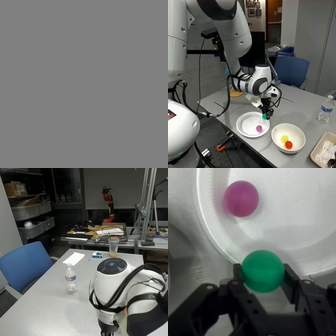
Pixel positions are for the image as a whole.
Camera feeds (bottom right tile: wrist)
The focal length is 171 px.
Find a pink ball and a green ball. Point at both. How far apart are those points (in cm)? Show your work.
Pink ball: at (241, 198), depth ≈ 18.8 cm
Green ball: at (262, 272), depth ≈ 14.7 cm
Gap in the image plane ≈ 7.8 cm
Depth gap = 18.8 − 14.7 = 4.1 cm
Distance = √(gap in the image plane² + depth gap²) = √(7.8² + 4.1²) = 8.8 cm
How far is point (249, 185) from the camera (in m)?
0.190
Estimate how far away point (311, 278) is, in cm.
25.2
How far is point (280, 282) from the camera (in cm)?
15.1
